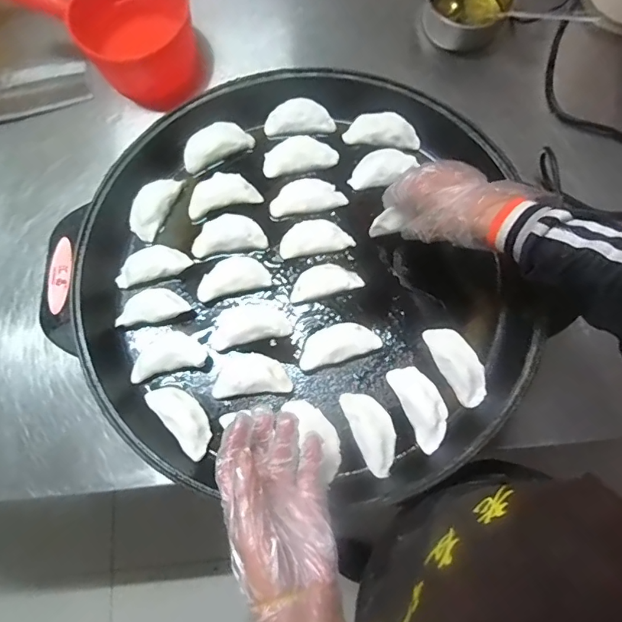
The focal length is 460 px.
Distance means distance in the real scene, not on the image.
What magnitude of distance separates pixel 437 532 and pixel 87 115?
0.749 metres

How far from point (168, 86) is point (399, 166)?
1.309ft

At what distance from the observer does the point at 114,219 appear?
0.602m

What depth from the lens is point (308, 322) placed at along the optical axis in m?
0.581

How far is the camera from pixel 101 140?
71.8 centimetres

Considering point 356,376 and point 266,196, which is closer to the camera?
point 356,376

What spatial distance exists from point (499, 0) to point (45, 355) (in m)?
0.864

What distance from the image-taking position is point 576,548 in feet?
0.796

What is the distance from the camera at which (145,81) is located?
28.02 inches

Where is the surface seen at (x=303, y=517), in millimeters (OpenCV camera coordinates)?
(-6, 165, 370)

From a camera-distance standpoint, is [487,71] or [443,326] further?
[487,71]

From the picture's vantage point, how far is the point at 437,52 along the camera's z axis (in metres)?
0.744

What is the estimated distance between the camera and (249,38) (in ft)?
2.547

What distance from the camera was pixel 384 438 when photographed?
51.7cm

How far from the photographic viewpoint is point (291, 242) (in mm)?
593

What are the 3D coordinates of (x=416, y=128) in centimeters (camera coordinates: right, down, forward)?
(14.2, -24.7, 62.3)

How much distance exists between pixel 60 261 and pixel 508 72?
688mm

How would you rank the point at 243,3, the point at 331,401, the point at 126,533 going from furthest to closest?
the point at 126,533 > the point at 243,3 > the point at 331,401

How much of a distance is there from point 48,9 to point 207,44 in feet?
0.758

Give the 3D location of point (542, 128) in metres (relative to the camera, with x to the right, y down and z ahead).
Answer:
(0.349, -0.276, 0.697)

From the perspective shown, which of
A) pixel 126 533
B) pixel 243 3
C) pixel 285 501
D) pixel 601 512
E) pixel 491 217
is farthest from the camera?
pixel 126 533

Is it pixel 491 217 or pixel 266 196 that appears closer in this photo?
pixel 491 217

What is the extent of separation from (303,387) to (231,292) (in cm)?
14.5
